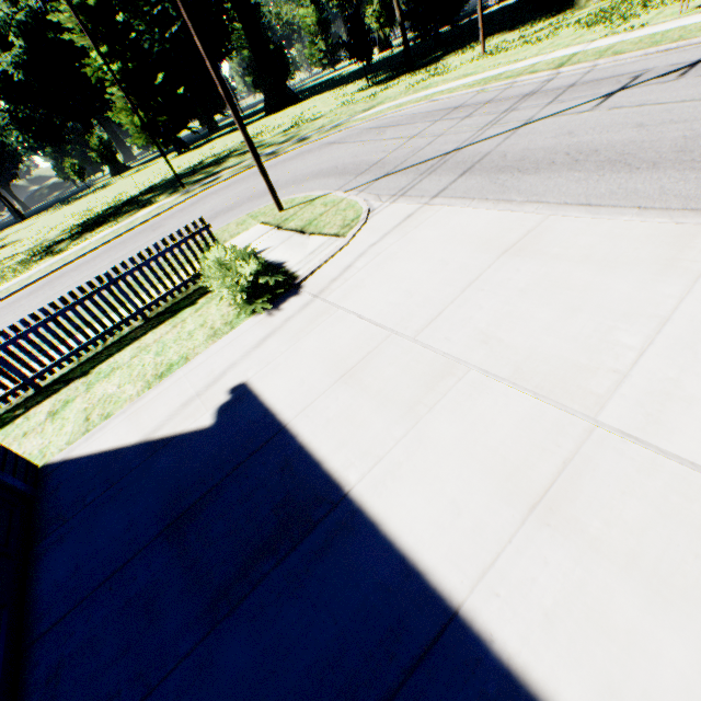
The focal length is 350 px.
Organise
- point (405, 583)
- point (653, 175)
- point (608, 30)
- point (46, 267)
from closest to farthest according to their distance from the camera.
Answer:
point (405, 583), point (653, 175), point (608, 30), point (46, 267)

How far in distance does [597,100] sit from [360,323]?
29.5ft

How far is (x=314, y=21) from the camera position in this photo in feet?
216

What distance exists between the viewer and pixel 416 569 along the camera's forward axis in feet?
8.69

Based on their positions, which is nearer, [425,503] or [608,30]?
[425,503]

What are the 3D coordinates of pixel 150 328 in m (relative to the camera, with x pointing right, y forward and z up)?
(-4.42, 7.75, 0.50)

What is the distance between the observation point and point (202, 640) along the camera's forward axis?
9.16 feet

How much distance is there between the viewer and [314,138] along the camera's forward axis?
1852 centimetres

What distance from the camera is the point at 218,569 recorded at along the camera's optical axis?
3.18m

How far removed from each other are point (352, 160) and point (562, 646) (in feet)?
44.7

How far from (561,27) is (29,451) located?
27.3 metres

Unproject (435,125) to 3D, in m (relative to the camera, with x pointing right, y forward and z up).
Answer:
(2.97, 12.27, 7.88)

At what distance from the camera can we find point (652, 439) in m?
2.75

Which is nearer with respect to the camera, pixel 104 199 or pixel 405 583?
pixel 405 583

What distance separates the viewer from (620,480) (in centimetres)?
262

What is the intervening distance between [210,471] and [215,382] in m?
1.63

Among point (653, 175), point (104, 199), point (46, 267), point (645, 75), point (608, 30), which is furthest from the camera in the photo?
point (104, 199)

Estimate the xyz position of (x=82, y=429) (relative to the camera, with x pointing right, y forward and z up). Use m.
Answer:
(-4.32, 5.65, -1.28)

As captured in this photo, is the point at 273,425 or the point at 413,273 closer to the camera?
the point at 273,425

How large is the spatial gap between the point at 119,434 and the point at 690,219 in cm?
823

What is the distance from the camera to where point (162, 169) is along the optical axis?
132ft

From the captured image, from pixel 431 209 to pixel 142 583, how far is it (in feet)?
24.1

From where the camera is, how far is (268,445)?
4055mm
